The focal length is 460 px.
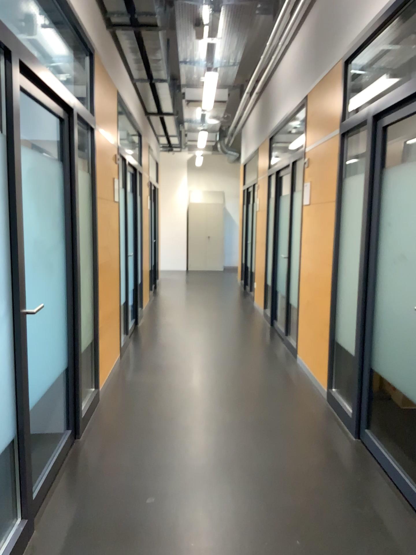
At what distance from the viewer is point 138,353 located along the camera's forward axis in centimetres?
482

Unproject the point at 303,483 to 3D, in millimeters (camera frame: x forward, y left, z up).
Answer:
(2520, -513, -1127)

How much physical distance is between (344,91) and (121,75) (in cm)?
212

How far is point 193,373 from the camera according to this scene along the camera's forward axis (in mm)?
4277

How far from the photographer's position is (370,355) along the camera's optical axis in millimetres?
2828

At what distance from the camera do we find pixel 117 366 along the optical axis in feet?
14.4

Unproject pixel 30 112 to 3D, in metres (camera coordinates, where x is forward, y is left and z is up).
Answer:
(3.35, 1.29, 1.18)

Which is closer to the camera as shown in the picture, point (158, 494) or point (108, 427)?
point (158, 494)

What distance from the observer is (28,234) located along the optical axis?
2.12m

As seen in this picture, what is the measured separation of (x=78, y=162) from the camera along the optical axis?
340 cm

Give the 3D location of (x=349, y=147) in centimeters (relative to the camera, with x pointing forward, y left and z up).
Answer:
(385, -116, 107)

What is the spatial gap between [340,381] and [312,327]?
0.83m

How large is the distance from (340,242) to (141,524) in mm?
2343

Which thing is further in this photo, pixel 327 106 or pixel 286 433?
pixel 327 106

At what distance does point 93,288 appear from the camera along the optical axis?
352 cm

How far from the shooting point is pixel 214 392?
3.81 meters

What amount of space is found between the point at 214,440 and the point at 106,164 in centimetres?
222

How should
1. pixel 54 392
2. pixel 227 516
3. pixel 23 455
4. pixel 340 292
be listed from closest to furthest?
pixel 23 455
pixel 227 516
pixel 54 392
pixel 340 292

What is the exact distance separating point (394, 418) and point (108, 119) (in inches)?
134

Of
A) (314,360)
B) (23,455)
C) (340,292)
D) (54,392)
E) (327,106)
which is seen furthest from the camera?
(314,360)

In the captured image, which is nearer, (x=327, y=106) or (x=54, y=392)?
(x=54, y=392)

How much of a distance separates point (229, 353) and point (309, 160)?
6.98ft

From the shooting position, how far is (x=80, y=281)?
10.9 ft
